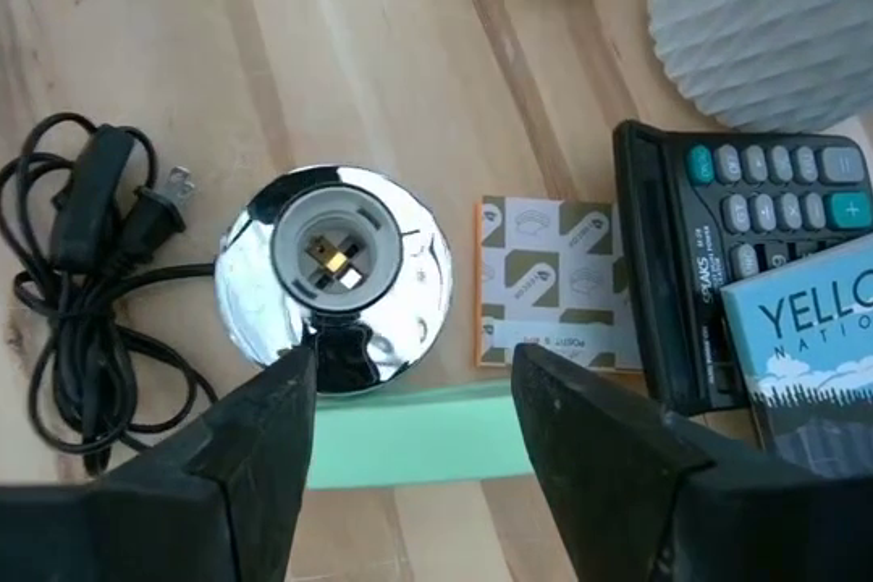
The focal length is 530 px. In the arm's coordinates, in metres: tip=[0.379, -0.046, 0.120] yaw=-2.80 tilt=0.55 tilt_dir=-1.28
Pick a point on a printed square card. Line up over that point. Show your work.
Printed square card: pixel (553, 283)
Where the gripper would land: (385, 387)
Offset right in the image: about 0.075 m
Offset up in the image: about 0.046 m
Image right, in the arm's axes = (cos(yaw), sin(yaw)) = (cos(-2.80), sin(-2.80)) = (-0.942, -0.335)
Image up, in the arm's axes = (-sin(yaw), cos(yaw)) = (0.335, -0.942)
Move = offset right * image right + offset up * image up = 0.075 * (-0.942, -0.335) + 0.046 * (0.335, -0.942) = (-0.055, -0.068) m
Target = tip + move = (0.379, -0.046) + (-0.055, -0.068) = (0.324, -0.114) m
Length of the move = sqrt((-0.055)^2 + (-0.068)^2) = 0.087 m
Lined up before the move (within 0.02 m)? 0.087 >= 0.02, so no
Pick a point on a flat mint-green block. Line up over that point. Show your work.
Flat mint-green block: pixel (408, 437)
Where the gripper would land: (385, 387)
Offset right in the image: about 0.007 m
Offset up in the image: about -0.017 m
Image right, in the arm's axes = (cos(yaw), sin(yaw)) = (cos(-2.80), sin(-2.80)) = (-0.942, -0.335)
Image up, in the arm's axes = (-sin(yaw), cos(yaw)) = (0.335, -0.942)
Move = offset right * image right + offset up * image up = 0.007 * (-0.942, -0.335) + (-0.017) * (0.335, -0.942) = (-0.012, 0.014) m
Target = tip + move = (0.379, -0.046) + (-0.012, 0.014) = (0.367, -0.032) m
Length of the move = sqrt((-0.012)^2 + 0.014^2) = 0.018 m
Lined up before the move (within 0.02 m)? 0.018 < 0.02, so yes
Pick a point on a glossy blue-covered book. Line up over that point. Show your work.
Glossy blue-covered book: pixel (822, 338)
Where the gripper would land: (385, 387)
Offset right in the image: about 0.170 m
Offset up in the image: about 0.019 m
Image right, in the arm's axes = (cos(yaw), sin(yaw)) = (cos(-2.80), sin(-2.80)) = (-0.942, -0.335)
Image up, in the arm's axes = (-sin(yaw), cos(yaw)) = (0.335, -0.942)
Move = offset right * image right + offset up * image up = 0.170 * (-0.942, -0.335) + 0.019 * (0.335, -0.942) = (-0.154, -0.075) m
Target = tip + move = (0.379, -0.046) + (-0.154, -0.075) = (0.225, -0.121) m
Length of the move = sqrt((-0.154)^2 + (-0.075)^2) = 0.171 m
Lined up before the move (within 0.02 m)? 0.171 >= 0.02, so no
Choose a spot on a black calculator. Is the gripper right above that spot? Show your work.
Black calculator: pixel (741, 193)
Where the gripper would land: (385, 387)
Offset right in the image: about 0.151 m
Offset up in the image: about 0.081 m
Image right, in the arm's axes = (cos(yaw), sin(yaw)) = (cos(-2.80), sin(-2.80)) = (-0.942, -0.335)
Image up, in the arm's axes = (-sin(yaw), cos(yaw)) = (0.335, -0.942)
Move = offset right * image right + offset up * image up = 0.151 * (-0.942, -0.335) + 0.081 * (0.335, -0.942) = (-0.115, -0.127) m
Target = tip + move = (0.379, -0.046) + (-0.115, -0.127) = (0.264, -0.173) m
Length of the move = sqrt((-0.115)^2 + (-0.127)^2) = 0.171 m
Lined up (within 0.02 m)? 0.171 >= 0.02, so no
